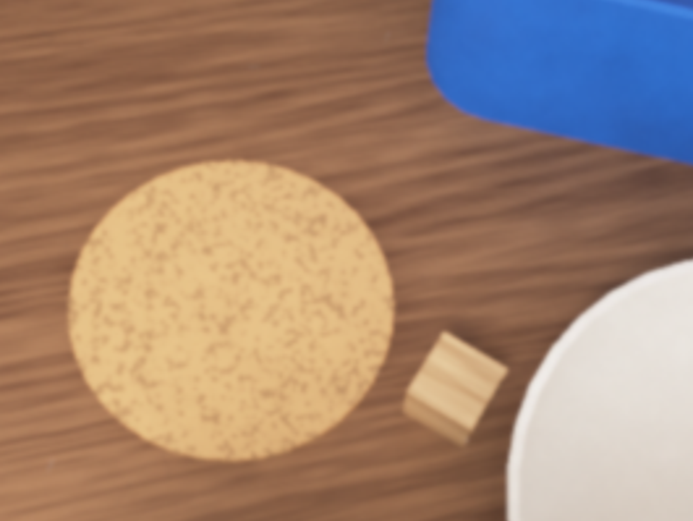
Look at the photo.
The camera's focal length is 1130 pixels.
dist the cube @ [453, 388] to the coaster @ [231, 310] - 8 cm
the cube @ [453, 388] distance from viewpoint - 33 cm
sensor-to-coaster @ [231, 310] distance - 36 cm
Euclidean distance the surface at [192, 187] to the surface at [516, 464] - 14 cm
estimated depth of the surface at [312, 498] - 34 cm
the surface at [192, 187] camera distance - 38 cm
